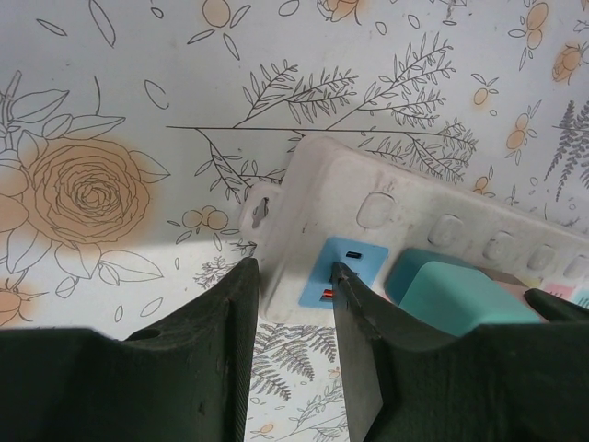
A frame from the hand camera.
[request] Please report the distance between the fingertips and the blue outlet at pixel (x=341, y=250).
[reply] I estimate 2.1 centimetres.
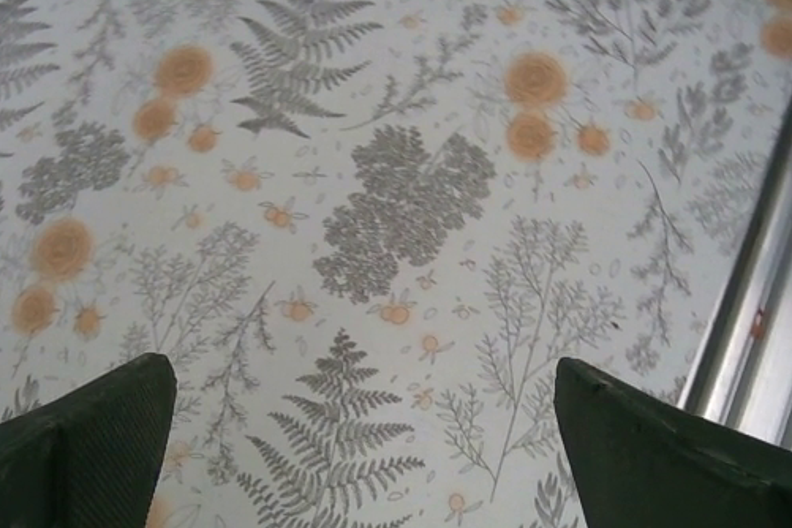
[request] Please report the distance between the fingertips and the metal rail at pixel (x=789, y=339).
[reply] I estimate 31.1 centimetres.
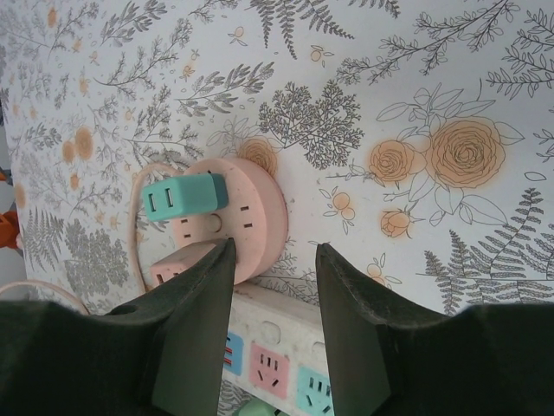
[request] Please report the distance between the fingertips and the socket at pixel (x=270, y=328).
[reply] I estimate 11.8 centimetres.
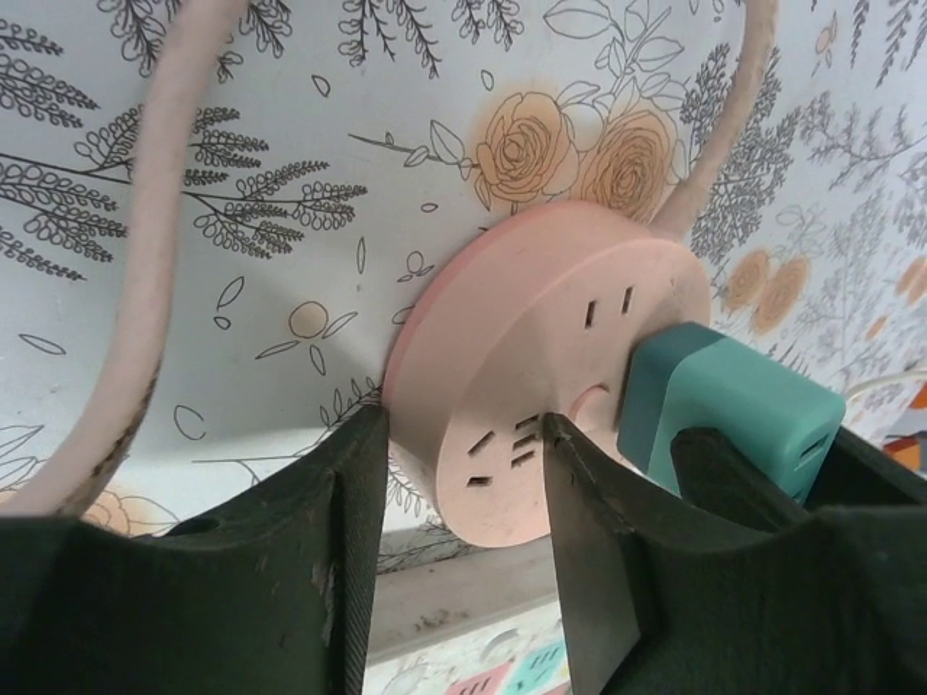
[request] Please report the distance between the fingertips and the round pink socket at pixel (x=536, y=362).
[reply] I estimate 2.8 centimetres.
